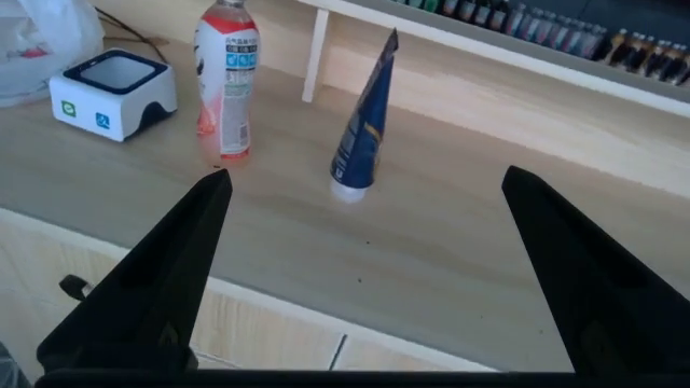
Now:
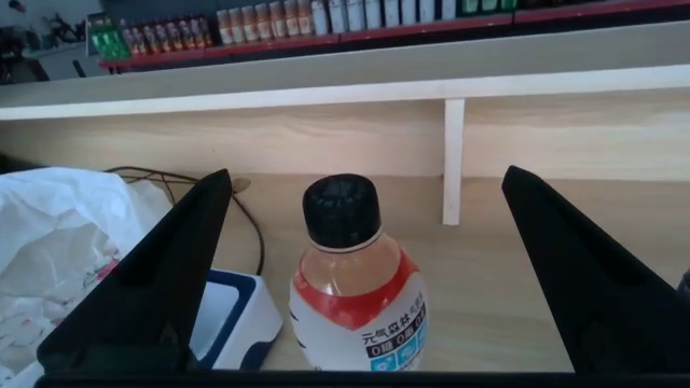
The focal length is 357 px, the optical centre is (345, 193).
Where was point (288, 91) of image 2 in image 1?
out of view
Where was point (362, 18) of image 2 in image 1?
out of view
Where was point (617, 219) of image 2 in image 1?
[400, 126]
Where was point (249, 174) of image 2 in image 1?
[169, 36]
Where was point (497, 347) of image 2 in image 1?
[302, 149]
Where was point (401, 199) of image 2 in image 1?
[280, 82]
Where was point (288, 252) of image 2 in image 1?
[189, 85]
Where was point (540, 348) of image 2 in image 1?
[324, 154]
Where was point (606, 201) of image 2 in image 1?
[401, 118]
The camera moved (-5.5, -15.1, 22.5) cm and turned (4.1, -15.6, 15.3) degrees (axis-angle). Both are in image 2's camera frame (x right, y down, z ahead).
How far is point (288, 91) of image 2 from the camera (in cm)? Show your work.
In image 1: out of view, so can't triangulate
Depth ≈ 34.6 cm
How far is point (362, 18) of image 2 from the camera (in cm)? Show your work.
In image 1: out of view, so can't triangulate
Depth ≈ 137.9 cm
